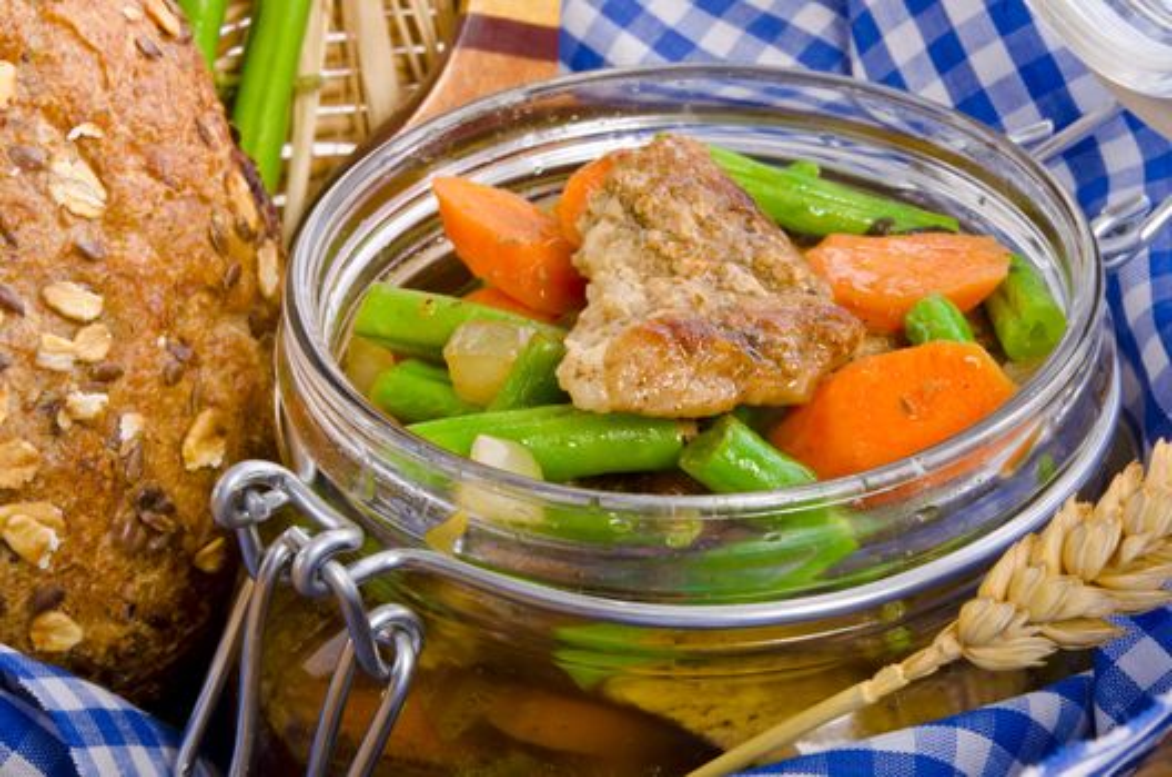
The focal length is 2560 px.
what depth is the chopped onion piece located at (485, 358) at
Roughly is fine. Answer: 30 centimeters.
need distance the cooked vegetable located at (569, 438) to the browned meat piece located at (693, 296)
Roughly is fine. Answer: 2 centimeters.
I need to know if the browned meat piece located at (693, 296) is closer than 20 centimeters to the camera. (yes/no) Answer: No.
